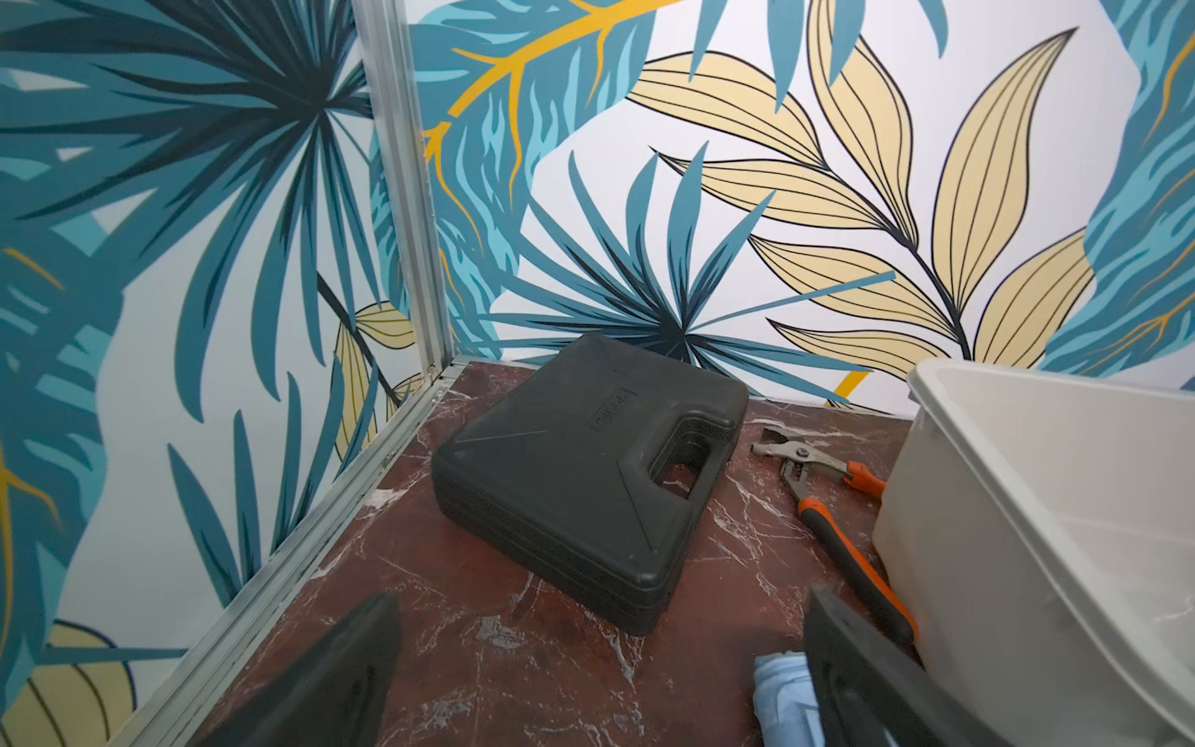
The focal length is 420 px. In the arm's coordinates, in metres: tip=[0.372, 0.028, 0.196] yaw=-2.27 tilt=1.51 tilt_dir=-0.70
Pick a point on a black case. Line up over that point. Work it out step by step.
Black case: at (545, 475)
Going straight down, the gripper lands: below the picture
Offset right in the picture ~ -0.026 m
Offset up in the picture ~ 0.161 m
Picture right, in the arm's axes = (cos(yaw), sin(yaw)) = (cos(-2.27), sin(-2.27)) = (-0.644, -0.765)
Picture up, in the arm's axes = (-sin(yaw), cos(yaw)) = (0.765, -0.644)
Move = offset right * picture right + offset up * picture up = -0.026 * (-0.644, -0.765) + 0.161 * (0.765, -0.644) = (0.140, -0.084) m
New position = tip + move = (0.372, 0.028) + (0.140, -0.084) = (0.512, -0.056) m
Distance to move = sqrt(0.140**2 + (-0.084)**2) = 0.163 m
Lined up before moving (within 0.02 m)? 0.163 >= 0.02, so no
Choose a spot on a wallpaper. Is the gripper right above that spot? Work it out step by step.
Wallpaper: at (209, 364)
Going straight down, the gripper lands: below the picture
Offset right in the picture ~ -0.261 m
Offset up in the picture ~ 0.192 m
Picture right, in the arm's axes = (cos(yaw), sin(yaw)) = (cos(-2.27), sin(-2.27)) = (-0.644, -0.765)
Picture up, in the arm's axes = (-sin(yaw), cos(yaw)) = (0.765, -0.644)
Move = offset right * picture right + offset up * picture up = -0.261 * (-0.644, -0.765) + 0.192 * (0.765, -0.644) = (0.315, 0.076) m
New position = tip + move = (0.372, 0.028) + (0.315, 0.076) = (0.687, 0.104) m
Distance to move = sqrt(0.315**2 + 0.076**2) = 0.324 m
Lined up (within 0.02 m)? 0.324 >= 0.02, so no
